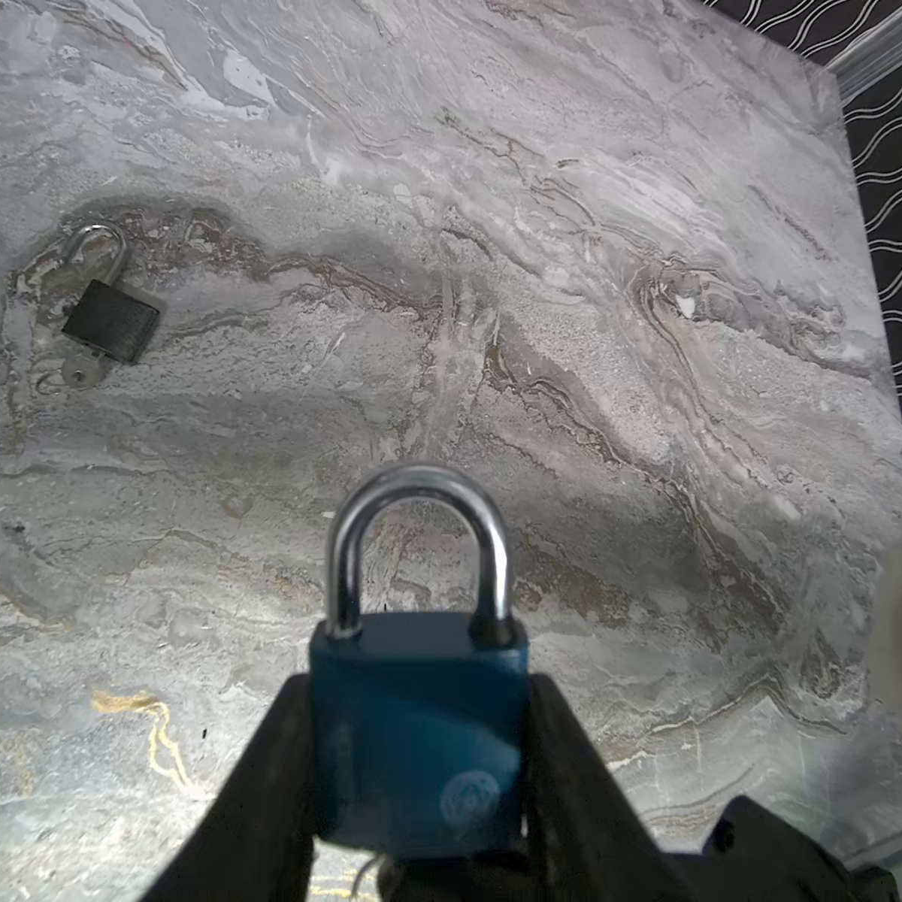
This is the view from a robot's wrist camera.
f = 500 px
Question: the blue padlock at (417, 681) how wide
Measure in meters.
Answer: 0.035

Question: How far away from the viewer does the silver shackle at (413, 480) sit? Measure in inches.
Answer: 3.2

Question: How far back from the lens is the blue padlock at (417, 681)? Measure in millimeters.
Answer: 81

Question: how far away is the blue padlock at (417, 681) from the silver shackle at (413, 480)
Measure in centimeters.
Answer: 3.0

